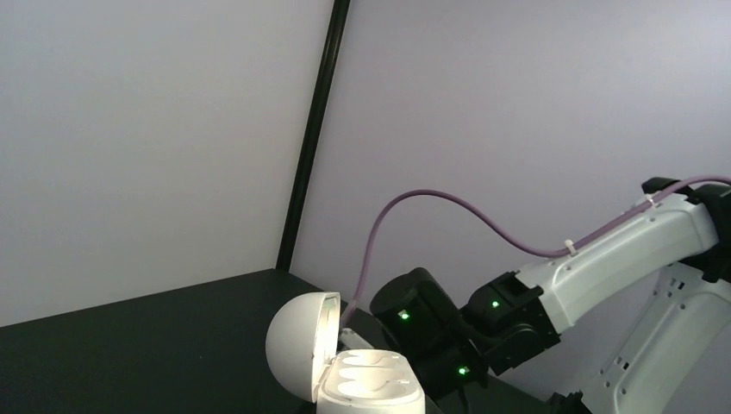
Q1. How far off is the spot at pixel (x=68, y=285) from whoever took this picture, in cm? Just the number.
A1. 61

Q2. How far off is the spot at pixel (x=584, y=294) from whoever took this picture, in cm? Just the number.
A2. 36

Q3. How far off is the spot at pixel (x=74, y=238) from whoever took this picture, in cm? Just the number.
A3. 60

Q4. How far off is the spot at pixel (x=554, y=185) from whoever took this picture, in cm? Just the number.
A4. 72

Q5. How far off is the spot at pixel (x=599, y=310) from whoever took this picture, in cm? Just the number.
A5. 69

Q6. How far off is the spot at pixel (x=569, y=290) from whoever took this picture, in cm? Just the number.
A6. 35

Q7. Distance of the spot at pixel (x=16, y=136) from the lens, in cm? Just the number.
A7. 50

